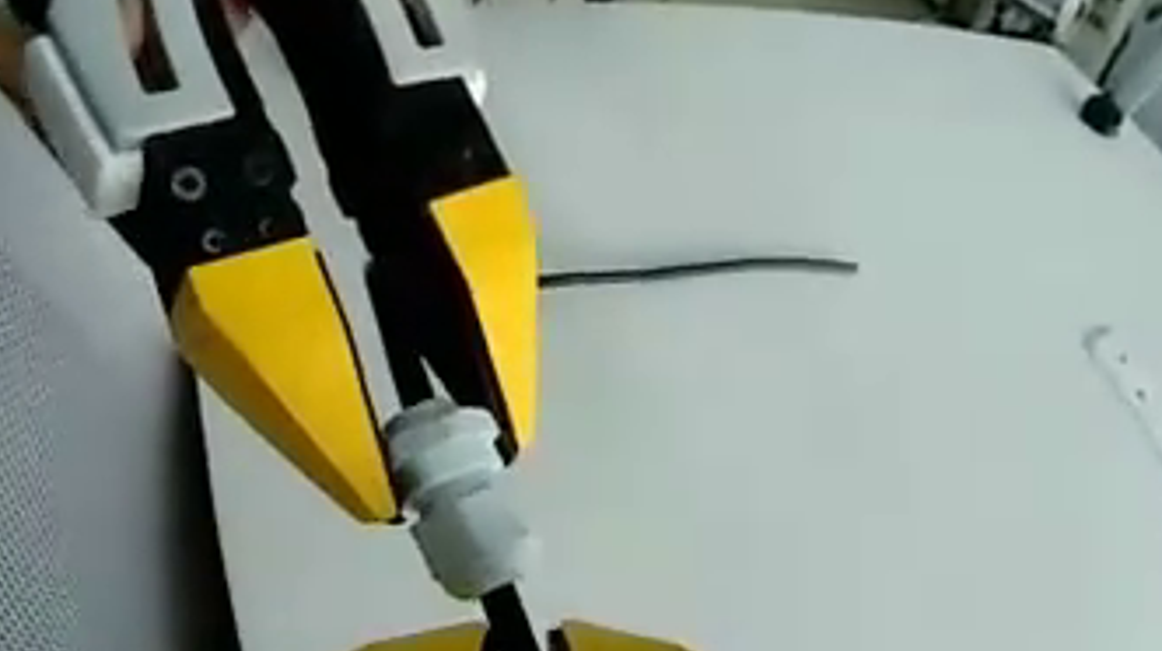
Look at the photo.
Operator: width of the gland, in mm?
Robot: 17 mm
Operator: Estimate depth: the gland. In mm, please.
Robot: 106 mm
